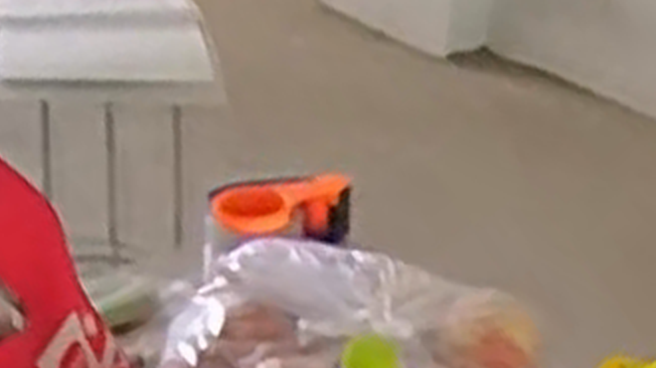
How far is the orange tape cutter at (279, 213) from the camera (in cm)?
145.5
